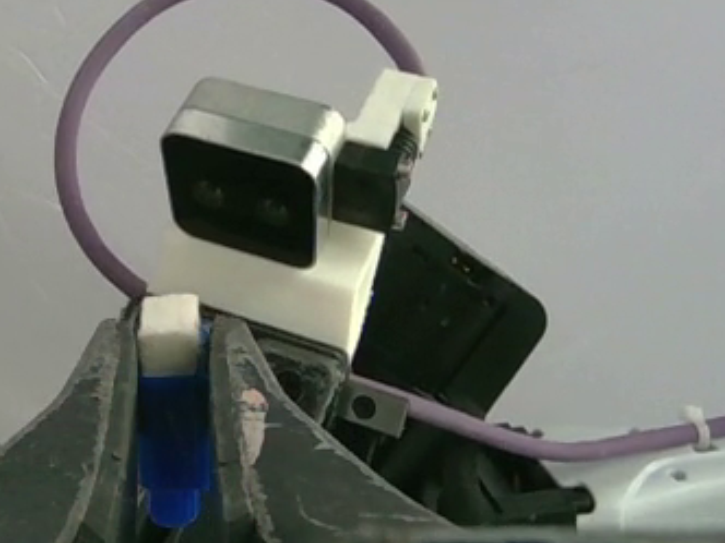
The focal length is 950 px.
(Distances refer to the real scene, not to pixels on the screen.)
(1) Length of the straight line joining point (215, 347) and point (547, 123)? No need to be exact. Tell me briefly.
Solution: Approximately 0.58 m.
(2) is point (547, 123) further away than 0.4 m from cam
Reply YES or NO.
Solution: YES
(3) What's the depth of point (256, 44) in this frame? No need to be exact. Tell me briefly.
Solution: Approximately 0.68 m.
